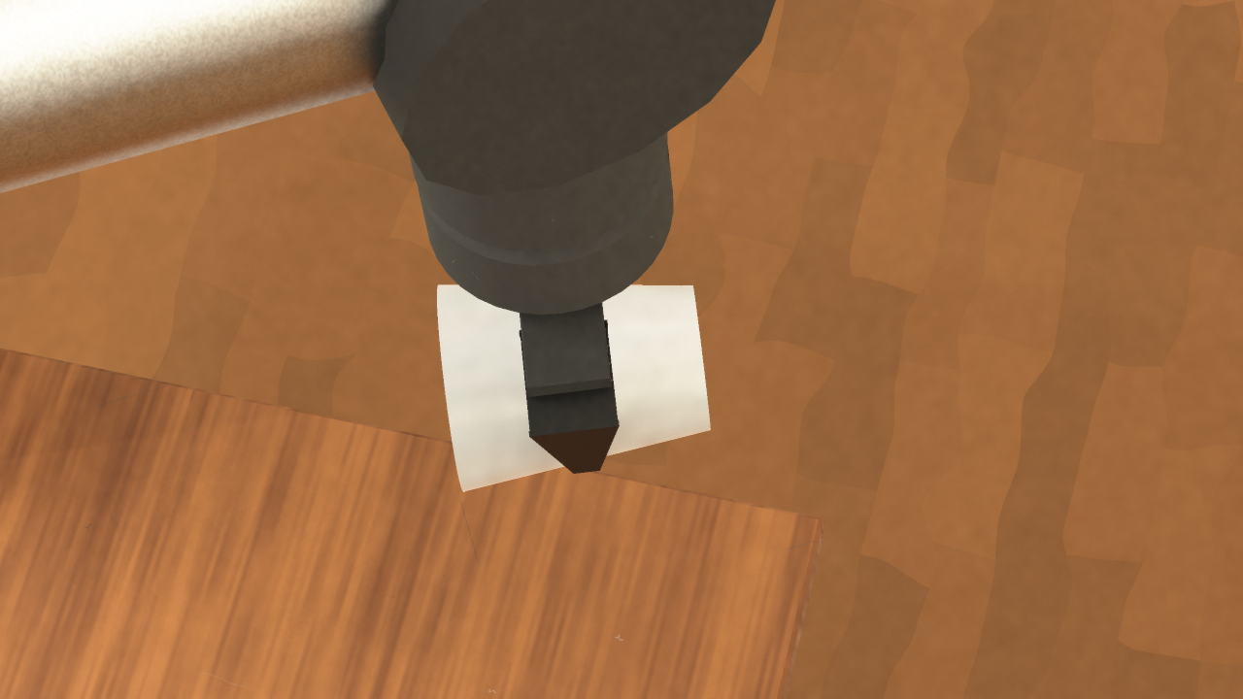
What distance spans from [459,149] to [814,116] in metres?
1.391

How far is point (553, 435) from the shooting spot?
1007 millimetres

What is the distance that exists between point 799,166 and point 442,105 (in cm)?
139.0

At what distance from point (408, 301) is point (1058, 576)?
433 mm

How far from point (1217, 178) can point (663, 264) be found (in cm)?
35.4

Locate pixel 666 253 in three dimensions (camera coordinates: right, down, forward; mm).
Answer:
(28, -59, 2216)

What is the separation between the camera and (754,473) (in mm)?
2140

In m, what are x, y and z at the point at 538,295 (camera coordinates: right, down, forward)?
(-0.023, -0.015, 1.004)

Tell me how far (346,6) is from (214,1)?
3.4cm

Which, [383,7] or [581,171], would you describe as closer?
[383,7]

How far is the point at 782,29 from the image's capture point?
2.297 metres

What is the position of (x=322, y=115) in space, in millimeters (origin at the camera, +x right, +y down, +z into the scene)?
(-190, -149, 2267)

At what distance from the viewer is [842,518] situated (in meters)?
2.125

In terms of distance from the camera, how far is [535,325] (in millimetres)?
1016

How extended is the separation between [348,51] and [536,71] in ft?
0.156

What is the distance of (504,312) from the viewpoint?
1.091 m

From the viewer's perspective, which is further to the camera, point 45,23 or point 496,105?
point 496,105

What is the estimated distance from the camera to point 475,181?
902mm

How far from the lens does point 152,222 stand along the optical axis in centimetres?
222.8

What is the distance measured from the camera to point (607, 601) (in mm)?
1382
